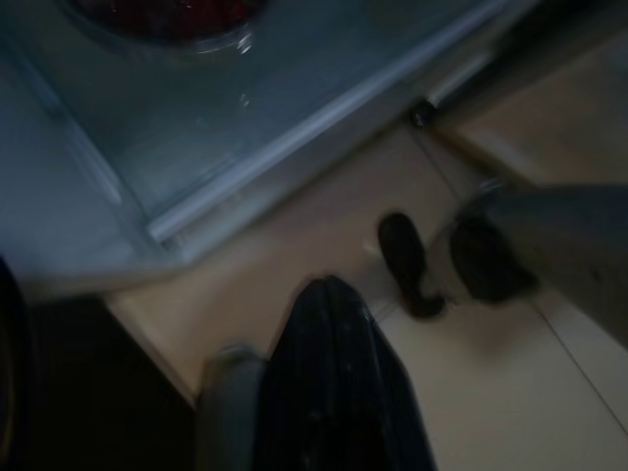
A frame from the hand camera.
<question>Does the spot at pixel x=417, y=139 fall at a range of less than 0.84 m from the camera?</question>
<answer>yes</answer>
<question>Tell me how far it is between the spot at pixel x=364, y=356 and the spot at pixel x=430, y=166. Use meters. Use a full sentence.</question>
<answer>Measured point to point, the spot at pixel x=364, y=356 and the spot at pixel x=430, y=166 are 0.642 m apart.</answer>
<question>Estimate depth: the spot at pixel x=184, y=347. Use meters. Use a full sentence.</question>
<answer>The distance from the camera to the spot at pixel x=184, y=347 is 0.592 m.</answer>
<question>does the camera sit more than 0.6 m from the spot at pixel x=493, y=243</question>
<answer>no</answer>
<question>Given the spot at pixel x=430, y=166 and the spot at pixel x=364, y=356, return the one farther from the camera. Use a full sentence.</question>
<answer>Ranking the spot at pixel x=430, y=166 and the spot at pixel x=364, y=356 by depth, the farther comes out as the spot at pixel x=430, y=166.</answer>
